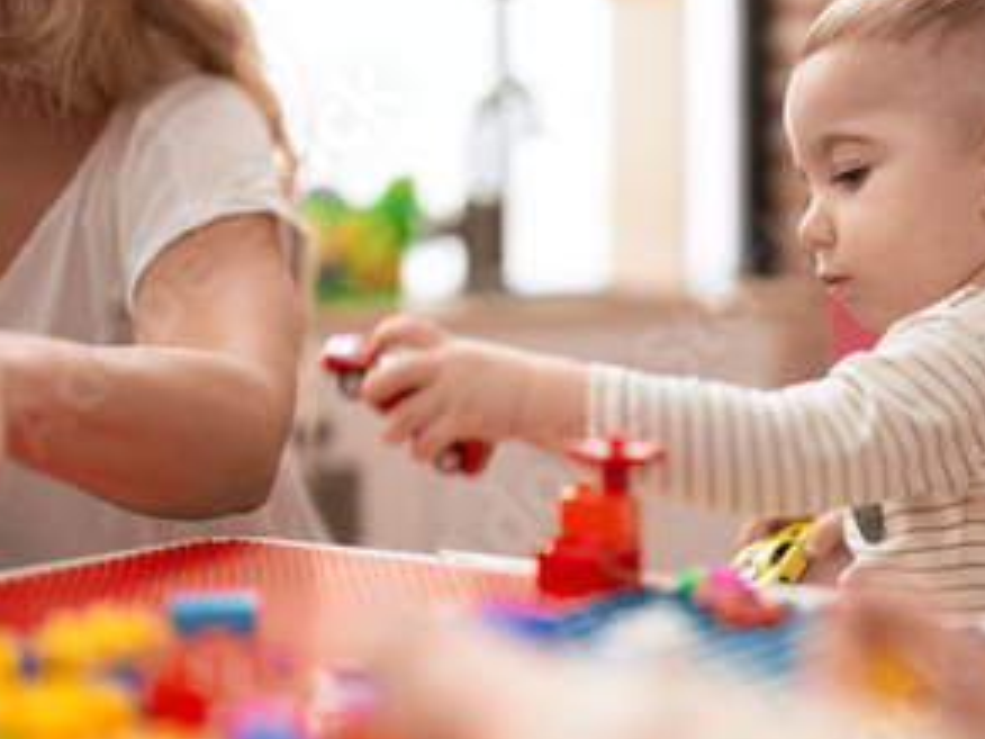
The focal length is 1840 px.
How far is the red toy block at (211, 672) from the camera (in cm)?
60.3
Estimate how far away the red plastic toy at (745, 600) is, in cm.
67.5
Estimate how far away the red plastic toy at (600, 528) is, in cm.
73.6
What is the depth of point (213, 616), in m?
0.682
